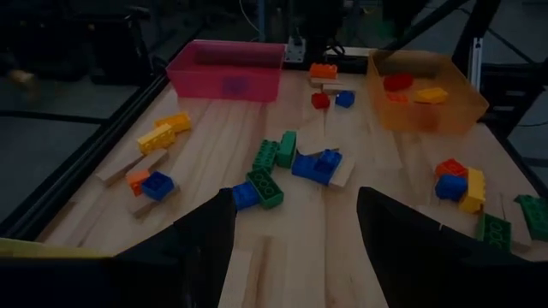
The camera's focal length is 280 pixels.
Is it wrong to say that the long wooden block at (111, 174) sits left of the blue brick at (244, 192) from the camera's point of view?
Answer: no
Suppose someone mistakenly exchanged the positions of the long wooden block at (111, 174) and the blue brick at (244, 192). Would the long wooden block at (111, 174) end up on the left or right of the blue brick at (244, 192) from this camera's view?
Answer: right
